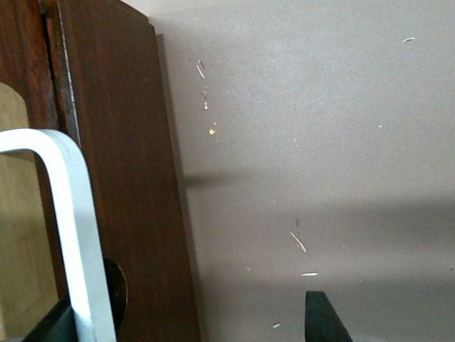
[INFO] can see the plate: No.
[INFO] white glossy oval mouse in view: No.
